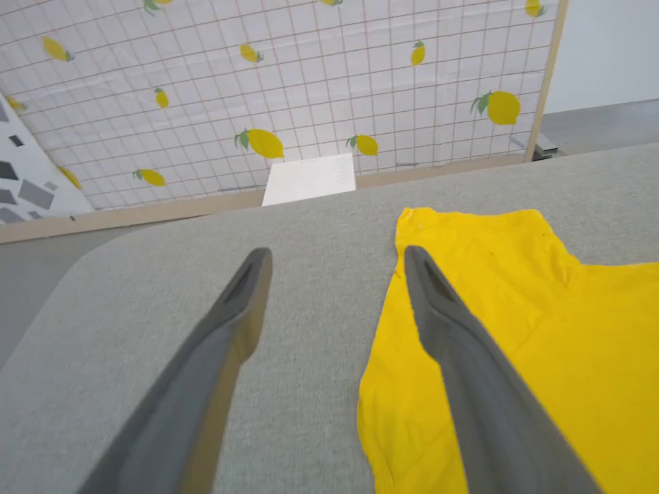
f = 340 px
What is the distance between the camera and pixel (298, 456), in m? Roughly 0.201 m from the viewpoint.
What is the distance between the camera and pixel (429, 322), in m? Roughly 0.089 m from the viewpoint.
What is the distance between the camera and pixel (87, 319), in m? Roughly 0.319 m from the viewpoint.
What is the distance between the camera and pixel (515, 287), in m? Roughly 0.247 m from the viewpoint.
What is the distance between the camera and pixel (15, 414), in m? Roughly 0.259 m from the viewpoint.
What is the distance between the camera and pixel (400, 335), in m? Roughly 0.237 m from the viewpoint.
